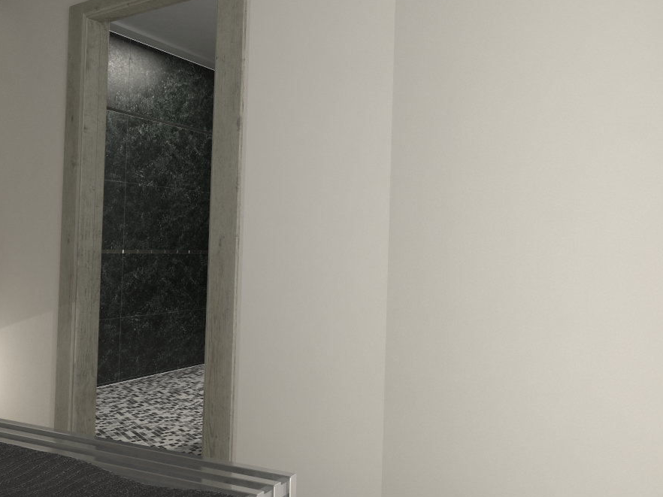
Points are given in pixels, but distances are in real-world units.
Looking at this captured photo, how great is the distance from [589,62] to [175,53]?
457cm

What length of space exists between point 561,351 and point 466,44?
122 centimetres

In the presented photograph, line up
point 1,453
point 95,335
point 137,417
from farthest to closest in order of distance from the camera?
point 137,417 → point 95,335 → point 1,453

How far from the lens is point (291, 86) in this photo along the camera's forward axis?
2.98 m

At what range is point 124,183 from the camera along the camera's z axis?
222 inches

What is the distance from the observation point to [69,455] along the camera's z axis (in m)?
1.98

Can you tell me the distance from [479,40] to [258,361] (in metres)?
1.69

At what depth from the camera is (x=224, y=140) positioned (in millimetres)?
3178

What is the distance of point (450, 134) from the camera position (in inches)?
99.6

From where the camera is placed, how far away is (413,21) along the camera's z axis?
266cm

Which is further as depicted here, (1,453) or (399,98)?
(399,98)

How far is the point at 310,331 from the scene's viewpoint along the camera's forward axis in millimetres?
2913

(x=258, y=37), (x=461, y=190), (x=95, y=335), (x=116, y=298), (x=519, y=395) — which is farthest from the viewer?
(x=116, y=298)

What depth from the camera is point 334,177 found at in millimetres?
2858

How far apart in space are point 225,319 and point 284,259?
423 mm

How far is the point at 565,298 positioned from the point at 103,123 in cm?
299

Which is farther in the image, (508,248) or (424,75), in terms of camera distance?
(424,75)

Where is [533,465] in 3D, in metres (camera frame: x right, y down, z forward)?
(0.72, 0.78, 2.29)

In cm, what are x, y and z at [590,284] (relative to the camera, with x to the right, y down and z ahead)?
(88, 13, 215)

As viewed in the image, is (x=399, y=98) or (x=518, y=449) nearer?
(x=518, y=449)

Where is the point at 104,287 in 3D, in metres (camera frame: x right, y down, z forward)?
(-1.76, 0.30, 5.51)

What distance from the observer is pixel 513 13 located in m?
2.36

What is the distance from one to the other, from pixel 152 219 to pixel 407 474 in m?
3.90
